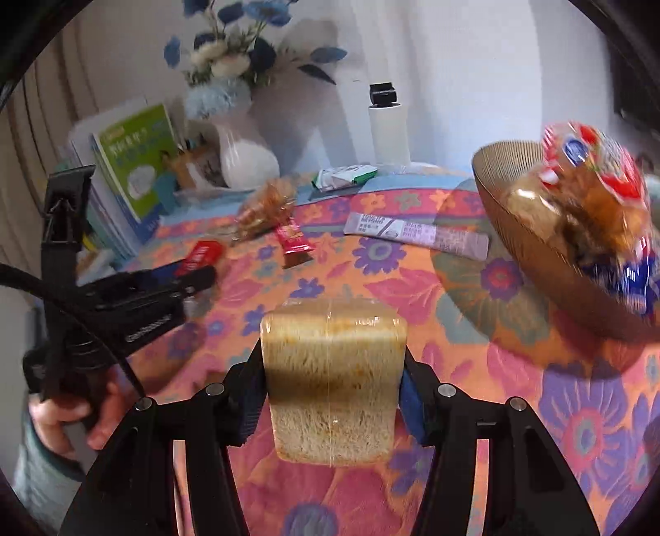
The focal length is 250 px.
- Measure how much further back pixel x=418, y=140 is relative to pixel x=371, y=405. [m] Answer in JSON.
- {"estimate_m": 0.244}
- Pixel x=528, y=175 — depth? [m] Answer in JSON.
- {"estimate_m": 0.143}
- quick q: pixel x=279, y=442 under 0.04 m from the cam? Answer in JSON.
- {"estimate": false}
- whats closer to the camera pixel x=469, y=175 or pixel x=472, y=238
Answer in JSON.
- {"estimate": "pixel x=472, y=238"}
